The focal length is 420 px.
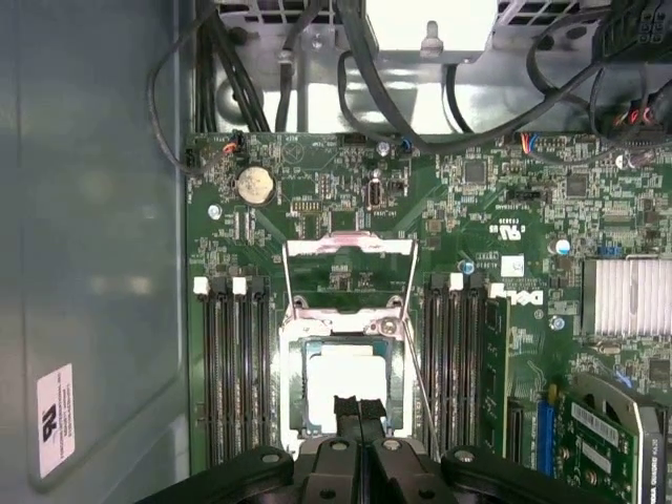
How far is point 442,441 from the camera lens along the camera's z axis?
241mm

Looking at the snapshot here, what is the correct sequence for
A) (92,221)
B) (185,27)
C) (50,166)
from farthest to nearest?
1. (185,27)
2. (92,221)
3. (50,166)

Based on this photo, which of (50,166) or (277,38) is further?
(277,38)

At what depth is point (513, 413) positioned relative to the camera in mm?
232

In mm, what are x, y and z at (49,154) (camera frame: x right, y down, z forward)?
(-87, -31, 125)

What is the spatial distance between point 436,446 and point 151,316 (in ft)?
0.567

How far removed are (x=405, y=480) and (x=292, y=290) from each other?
154 mm

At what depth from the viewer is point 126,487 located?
17.8 cm

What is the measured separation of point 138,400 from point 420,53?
18.7 cm

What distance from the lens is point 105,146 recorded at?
0.157m

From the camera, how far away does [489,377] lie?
0.737 feet

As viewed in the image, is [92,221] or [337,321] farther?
[337,321]

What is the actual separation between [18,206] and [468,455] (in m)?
0.138

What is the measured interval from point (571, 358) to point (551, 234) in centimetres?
7.4

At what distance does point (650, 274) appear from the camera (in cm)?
23.1

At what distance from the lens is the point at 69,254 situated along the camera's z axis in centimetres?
13.5

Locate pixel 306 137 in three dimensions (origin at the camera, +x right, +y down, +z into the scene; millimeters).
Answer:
(-17, -68, 235)

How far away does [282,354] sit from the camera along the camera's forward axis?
0.238 meters

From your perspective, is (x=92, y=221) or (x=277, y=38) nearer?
(x=92, y=221)

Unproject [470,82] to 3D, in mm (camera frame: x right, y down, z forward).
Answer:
(81, -104, 246)

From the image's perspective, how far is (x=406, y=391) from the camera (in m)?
0.240

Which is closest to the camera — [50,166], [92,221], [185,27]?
[50,166]

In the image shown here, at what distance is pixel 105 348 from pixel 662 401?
29.8cm
